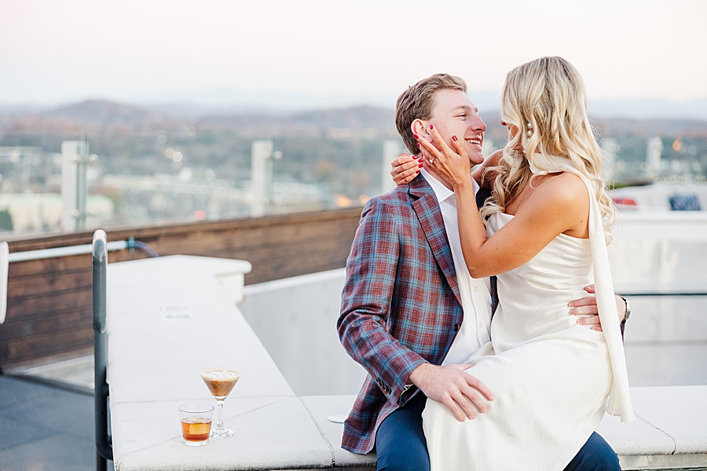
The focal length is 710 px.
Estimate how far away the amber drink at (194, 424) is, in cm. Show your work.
Edge pixels: (196, 402), (196, 445)
Physical size ≈ 10.0 cm
Size in the image = 445 − 402 = 43 px
Distance from the camera = focal length × physical size / size in the image = 710 × 10.0 / 43 = 165.1 cm
